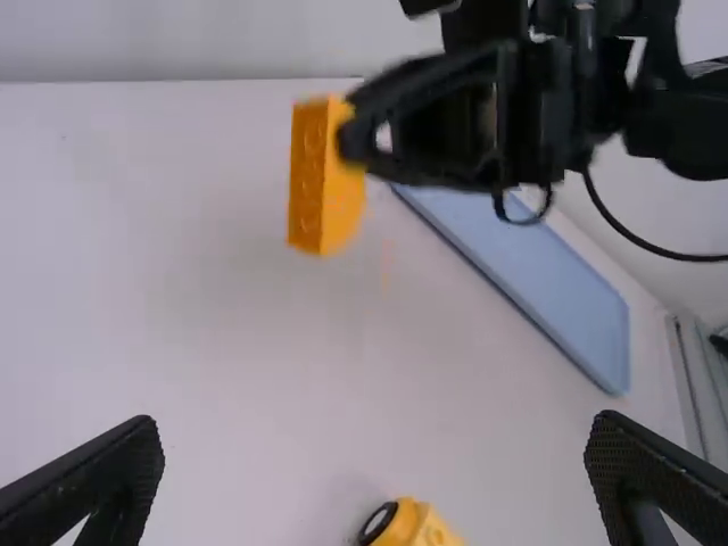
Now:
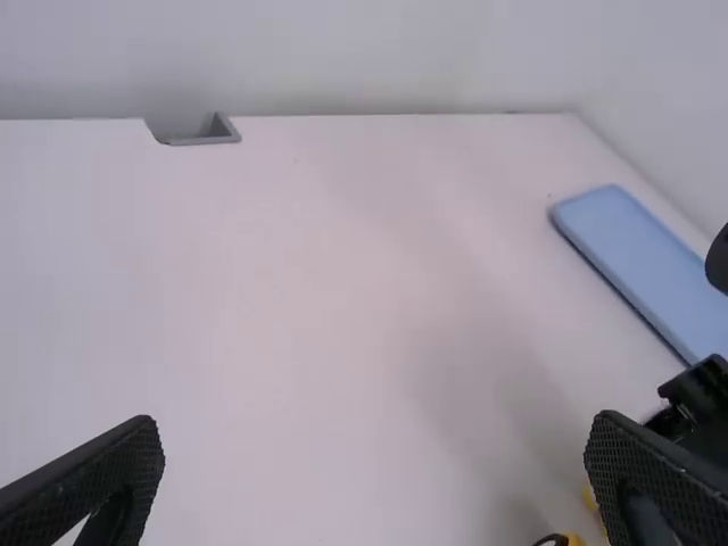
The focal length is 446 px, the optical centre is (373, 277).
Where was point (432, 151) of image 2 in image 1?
[259, 120]
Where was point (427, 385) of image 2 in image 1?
[251, 374]
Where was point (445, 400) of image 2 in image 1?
[273, 387]
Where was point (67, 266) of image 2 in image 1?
out of view
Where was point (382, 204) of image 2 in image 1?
[196, 180]
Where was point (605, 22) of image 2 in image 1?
out of view
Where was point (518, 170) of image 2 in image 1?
hidden
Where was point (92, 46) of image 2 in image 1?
out of view
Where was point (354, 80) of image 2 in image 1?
[152, 39]
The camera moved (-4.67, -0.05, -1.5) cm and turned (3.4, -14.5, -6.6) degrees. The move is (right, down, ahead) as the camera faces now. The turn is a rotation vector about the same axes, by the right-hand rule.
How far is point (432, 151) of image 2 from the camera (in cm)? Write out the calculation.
In image 1: (259, 120)
Lens distortion: small
Without the rotation = (259, 120) rotated by (-3.4, 14.5, 6.6) degrees = (391, 148)
Parallax in x = 391 − 432 = -41 px
Pixels from centre = 391 − 373 = 18 px
Depth = (focal length × move right − pixels from centre × move ahead) / parallax = (446 × (-4.67) − 18 × (-1.5)) / (-41) = (-2082.82 − (-27)) / (-41) = -2055.82 / (-41) = 50.1 cm
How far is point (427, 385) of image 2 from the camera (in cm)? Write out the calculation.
In image 1: (251, 374)
Lens distortion: small
Without the rotation = (251, 374) rotated by (-3.4, 14.5, 6.6) degrees = (354, 390)
Parallax in x = 354 − 427 = -73 px
Pixels from centre = 354 − 373 = -19 px
Depth = (focal length × move right − pixels from centre × move ahead) / parallax = (446 × (-4.67) − (-19) × (-1.5)) / (-73) = (-2082.82 − 28.5) / (-73) = -2111.32 / (-73) = 28.9 cm
